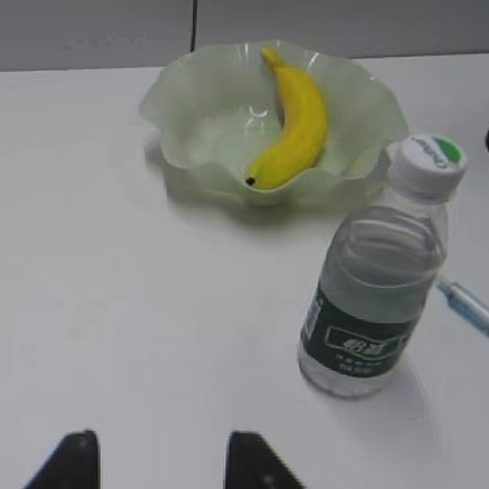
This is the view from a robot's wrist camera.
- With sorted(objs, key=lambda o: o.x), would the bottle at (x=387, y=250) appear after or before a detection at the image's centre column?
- after
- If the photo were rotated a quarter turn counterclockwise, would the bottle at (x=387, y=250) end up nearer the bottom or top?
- top
